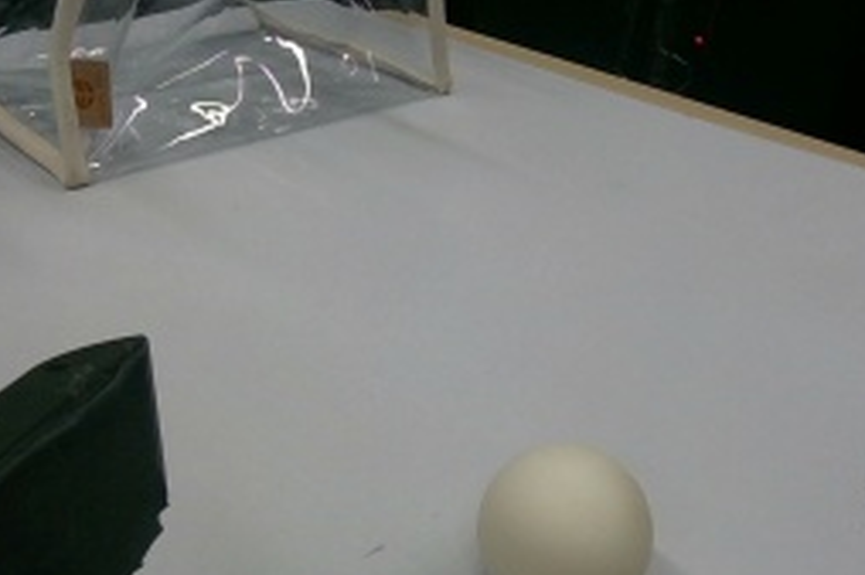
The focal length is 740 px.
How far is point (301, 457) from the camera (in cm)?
21.3
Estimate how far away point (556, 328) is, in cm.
27.4
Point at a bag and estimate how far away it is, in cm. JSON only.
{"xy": [199, 52], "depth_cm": 51.8}
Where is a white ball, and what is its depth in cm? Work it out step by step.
Pixel: (563, 525)
Opposite edges: (478, 534), (652, 534)
Apparent size = 652 - 478 = 174 px
True size: about 3.9 cm
Depth = focal length * true size / apparent size = 740 * 3.9 / 174 = 16.6 cm
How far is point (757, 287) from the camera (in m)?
0.31
